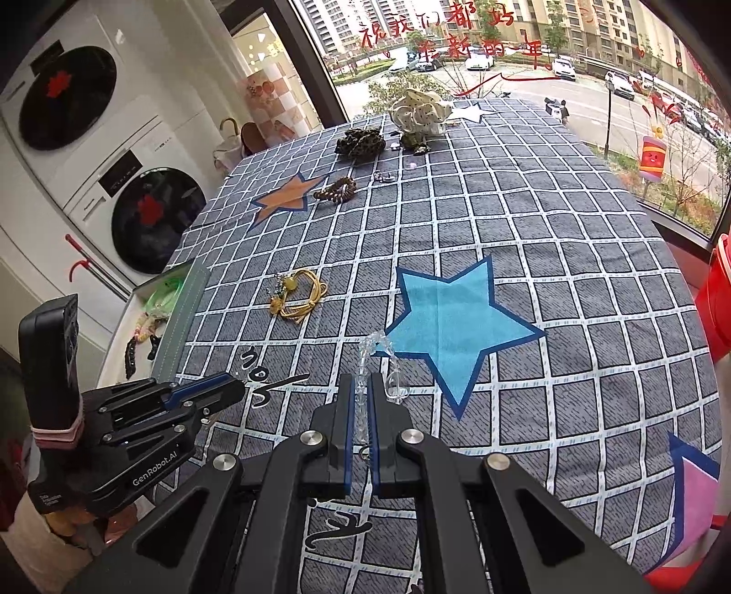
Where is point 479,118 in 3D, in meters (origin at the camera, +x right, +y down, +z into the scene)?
(0.226, -0.358, 0.392)

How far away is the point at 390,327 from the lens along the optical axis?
22.0cm

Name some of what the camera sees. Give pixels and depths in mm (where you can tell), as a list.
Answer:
- blue star (452, 320): 205 mm
- clear bead bracelet (362, 363)

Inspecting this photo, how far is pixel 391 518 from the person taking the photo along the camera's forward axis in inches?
5.54

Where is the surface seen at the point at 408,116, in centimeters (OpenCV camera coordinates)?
(7.6, -29.5, 34.4)

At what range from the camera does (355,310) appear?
24.2 centimetres

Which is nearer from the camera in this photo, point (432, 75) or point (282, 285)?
point (282, 285)

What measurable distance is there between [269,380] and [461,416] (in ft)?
0.521

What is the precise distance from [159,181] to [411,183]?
1.189 meters

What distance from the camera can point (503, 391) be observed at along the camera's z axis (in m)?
0.162

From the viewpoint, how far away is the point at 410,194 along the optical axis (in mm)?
312

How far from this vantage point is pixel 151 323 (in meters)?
0.361

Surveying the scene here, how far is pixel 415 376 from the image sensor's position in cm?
19.1

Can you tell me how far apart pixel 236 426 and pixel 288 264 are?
18.5 cm

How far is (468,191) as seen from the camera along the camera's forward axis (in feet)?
0.926

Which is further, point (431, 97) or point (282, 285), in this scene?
point (431, 97)

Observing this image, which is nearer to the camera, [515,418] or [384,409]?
[384,409]

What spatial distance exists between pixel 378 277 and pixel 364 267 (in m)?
0.020
